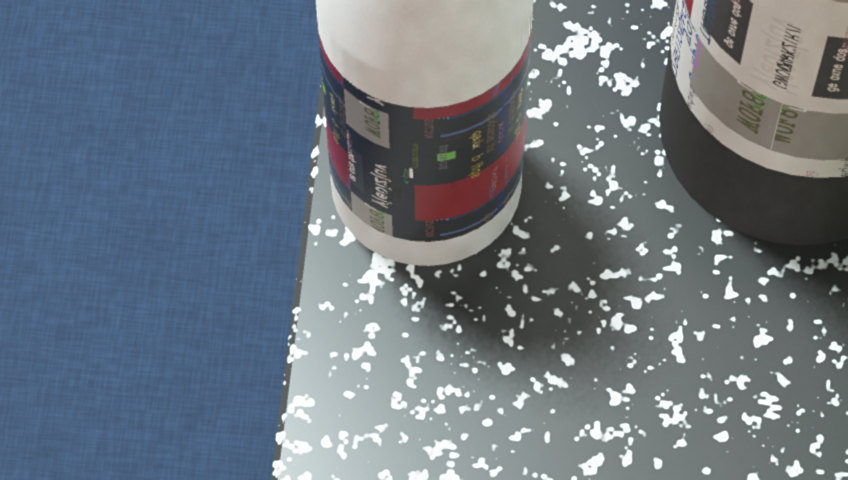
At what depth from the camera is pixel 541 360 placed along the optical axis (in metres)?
0.674

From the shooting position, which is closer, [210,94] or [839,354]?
[839,354]

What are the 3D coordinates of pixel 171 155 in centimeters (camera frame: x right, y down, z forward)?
(-16.4, -5.5, 163.5)

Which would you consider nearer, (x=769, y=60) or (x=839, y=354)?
(x=769, y=60)

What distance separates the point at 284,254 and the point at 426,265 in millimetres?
920

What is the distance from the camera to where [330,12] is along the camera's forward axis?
1.964 ft

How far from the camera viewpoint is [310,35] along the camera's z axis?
167.4 centimetres

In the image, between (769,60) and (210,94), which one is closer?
(769,60)

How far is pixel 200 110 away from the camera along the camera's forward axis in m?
1.649

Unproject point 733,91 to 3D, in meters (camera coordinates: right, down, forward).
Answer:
(0.078, -0.037, 0.633)

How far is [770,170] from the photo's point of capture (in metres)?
0.655

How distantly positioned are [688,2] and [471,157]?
0.220ft

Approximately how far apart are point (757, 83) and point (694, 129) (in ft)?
0.155

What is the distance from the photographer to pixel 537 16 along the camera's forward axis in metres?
0.722

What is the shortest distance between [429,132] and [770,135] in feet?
0.293

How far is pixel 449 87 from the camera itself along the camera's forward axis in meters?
0.600

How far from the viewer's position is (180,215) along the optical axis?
161.5 cm

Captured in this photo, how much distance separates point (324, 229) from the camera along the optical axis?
692mm

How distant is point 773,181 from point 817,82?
0.055 m

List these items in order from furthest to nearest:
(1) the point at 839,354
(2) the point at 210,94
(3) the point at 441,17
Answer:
(2) the point at 210,94
(1) the point at 839,354
(3) the point at 441,17

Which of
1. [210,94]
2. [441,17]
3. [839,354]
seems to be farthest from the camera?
[210,94]

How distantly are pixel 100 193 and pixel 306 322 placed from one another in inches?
37.82

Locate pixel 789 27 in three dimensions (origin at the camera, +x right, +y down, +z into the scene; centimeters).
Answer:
(8.6, -5.0, 59.4)
